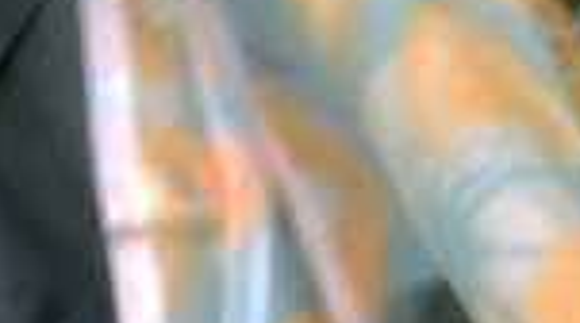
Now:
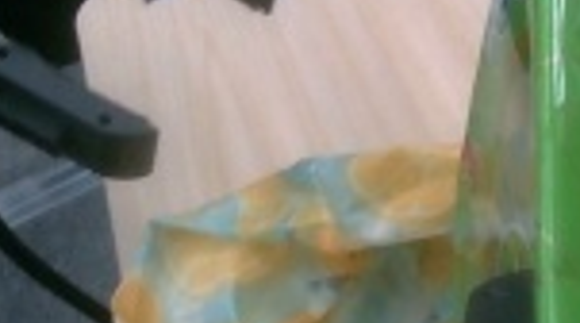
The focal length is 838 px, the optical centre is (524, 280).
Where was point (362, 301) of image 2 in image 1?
out of view
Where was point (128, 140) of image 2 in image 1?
moved
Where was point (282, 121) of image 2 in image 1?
out of view
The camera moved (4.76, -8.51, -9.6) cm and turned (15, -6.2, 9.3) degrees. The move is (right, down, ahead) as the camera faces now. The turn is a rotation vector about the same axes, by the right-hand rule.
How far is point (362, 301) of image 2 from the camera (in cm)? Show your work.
In image 1: out of view, so can't triangulate
Estimated depth: about 28.8 cm
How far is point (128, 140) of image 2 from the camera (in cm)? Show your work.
In image 1: it moved, so can't triangulate
Estimated depth: about 20.4 cm
